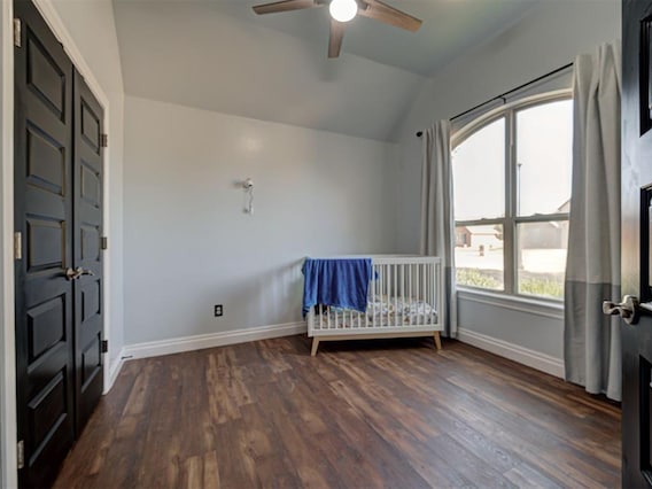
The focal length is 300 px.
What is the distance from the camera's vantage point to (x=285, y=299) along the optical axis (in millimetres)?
3390

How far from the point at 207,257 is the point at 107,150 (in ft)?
4.09

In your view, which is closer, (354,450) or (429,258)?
(354,450)

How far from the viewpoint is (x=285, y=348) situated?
117 inches

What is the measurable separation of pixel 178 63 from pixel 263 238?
1731mm

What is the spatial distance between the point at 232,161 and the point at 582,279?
10.3 feet

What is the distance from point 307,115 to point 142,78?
1.54m

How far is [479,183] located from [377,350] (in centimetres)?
193

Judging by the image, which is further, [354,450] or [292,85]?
[292,85]

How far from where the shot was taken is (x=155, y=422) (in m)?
1.77

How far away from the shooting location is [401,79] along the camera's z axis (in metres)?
3.34

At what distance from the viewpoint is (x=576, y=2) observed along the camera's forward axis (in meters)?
2.02

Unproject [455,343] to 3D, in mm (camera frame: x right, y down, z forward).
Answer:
(1283, 982, 2960)

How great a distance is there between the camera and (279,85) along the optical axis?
121 inches

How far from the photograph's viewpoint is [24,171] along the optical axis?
1.13 m

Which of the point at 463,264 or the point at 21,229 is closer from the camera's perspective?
the point at 21,229

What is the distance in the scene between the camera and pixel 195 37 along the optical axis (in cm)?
258

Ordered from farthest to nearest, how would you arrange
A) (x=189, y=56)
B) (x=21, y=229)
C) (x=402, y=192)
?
1. (x=402, y=192)
2. (x=189, y=56)
3. (x=21, y=229)

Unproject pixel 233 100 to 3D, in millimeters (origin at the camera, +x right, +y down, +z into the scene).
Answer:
(-905, -1424, 3051)

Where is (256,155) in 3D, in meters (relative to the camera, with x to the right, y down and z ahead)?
(-0.73, -0.95, 3.28)

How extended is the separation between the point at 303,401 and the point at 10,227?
1676 millimetres

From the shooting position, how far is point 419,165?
3562 mm

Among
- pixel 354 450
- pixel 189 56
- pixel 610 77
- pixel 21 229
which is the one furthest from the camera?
pixel 189 56
